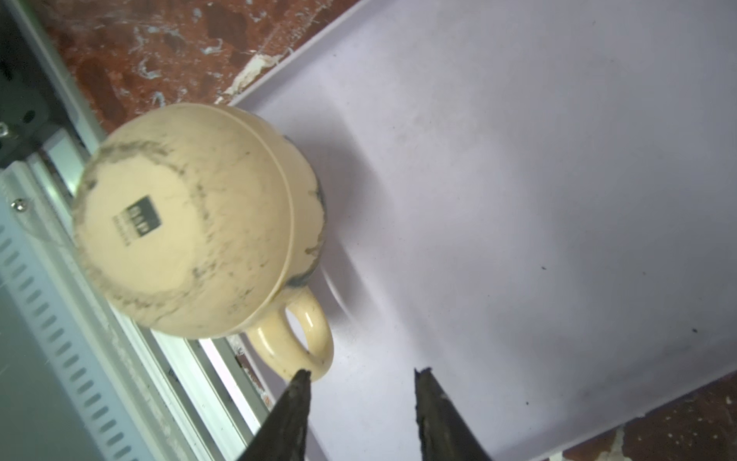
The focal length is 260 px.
(1) Is the gap between the camera and pixel x=427, y=98 smaller than 25 cm? Return JSON.
Solution: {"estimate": true}
(2) depth of pixel x=363, y=221
Use centimeters. Return JSON.
Solution: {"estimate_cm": 17.1}
(3) Would you say pixel x=220, y=173 is behind pixel x=596, y=433, depth-wise, from the camera's view? Return JSON.
Solution: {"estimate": false}
(4) What's the depth to pixel x=483, y=63? Use centimeters. Return JSON.
Solution: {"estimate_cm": 16.0}
